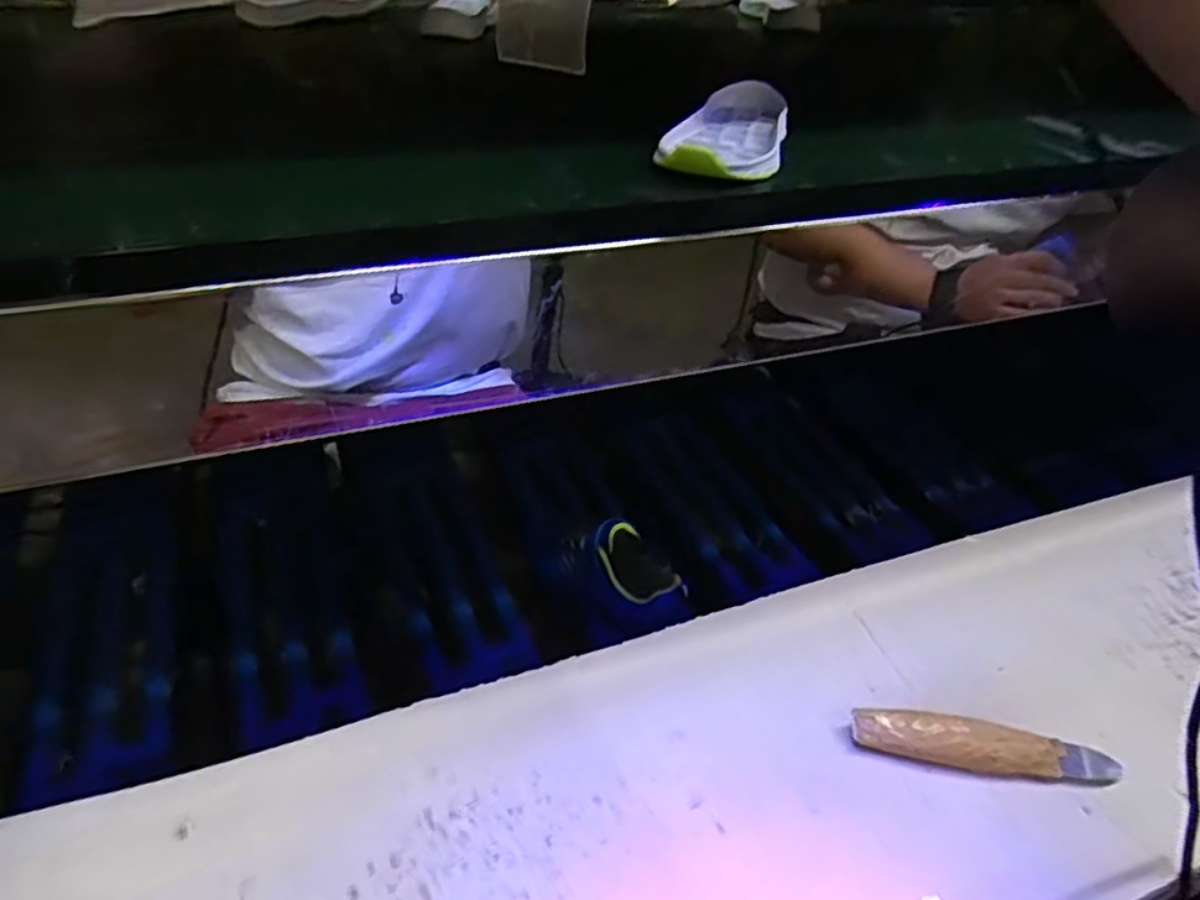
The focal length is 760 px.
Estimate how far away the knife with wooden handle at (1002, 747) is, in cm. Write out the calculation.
Endpoints: (850, 723), (1122, 774)
Actual size ≈ 17.9 cm
Size in pixels = √((1122 − 850)² + (774 − 723)²) = 277 px
Depth = focal length × actual size / size in pixels = 760 × 17.9 / 277 = 49.1 cm
